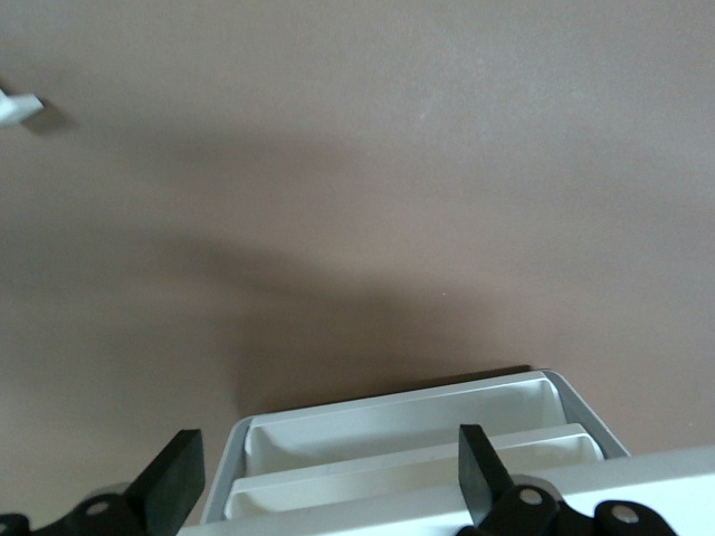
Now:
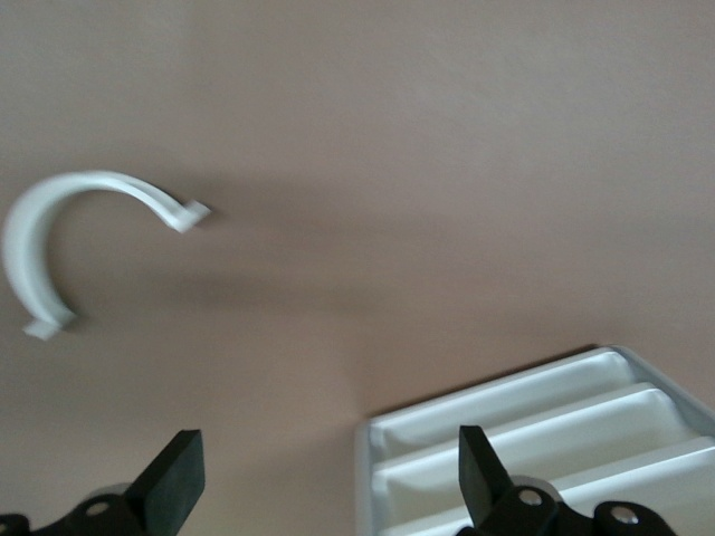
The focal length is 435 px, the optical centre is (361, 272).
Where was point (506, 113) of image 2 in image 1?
[474, 58]
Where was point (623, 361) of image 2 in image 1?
[555, 392]
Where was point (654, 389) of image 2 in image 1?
[583, 434]
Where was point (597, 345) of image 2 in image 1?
[530, 368]
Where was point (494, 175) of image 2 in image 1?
[445, 138]
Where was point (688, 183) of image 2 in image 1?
[670, 195]
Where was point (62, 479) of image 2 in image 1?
out of view
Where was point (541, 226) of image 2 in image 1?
[491, 214]
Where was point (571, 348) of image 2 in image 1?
[500, 367]
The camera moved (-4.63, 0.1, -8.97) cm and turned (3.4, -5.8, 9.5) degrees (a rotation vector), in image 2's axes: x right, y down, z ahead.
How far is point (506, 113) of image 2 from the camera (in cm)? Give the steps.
Same point in image 1: (474, 58)
Lens distortion: small
Corrected for the turn = (474, 58) rotated by (-3.4, 5.8, -9.5) degrees = (483, 65)
Shift in y = 65 - 113 = -48 px
Pixels from centre = 65 - 272 = -207 px
Depth = (focal length × move down - pixels from centre × move ahead) / shift = (435 × 0.1 - (-207) × (-8.97)) / (-48) = (43.5 - 1856.79) / (-48) = -1813.29 / (-48) = 37.8 cm
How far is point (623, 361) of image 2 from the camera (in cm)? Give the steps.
Same point in image 1: (555, 392)
Lens distortion: small
Corrected for the turn = (555, 392) rotated by (-3.4, 5.8, -9.5) degrees = (635, 387)
Shift in y = 387 - 361 = 26 px
Pixels from centre = 387 - 272 = 115 px
Depth = (focal length × move down - pixels from centre × move ahead) / shift = (435 × 0.1 - 115 × (-8.97)) / 26 = (43.5 - (-1031.55)) / 26 = 1075.05 / 26 = 41.3 cm
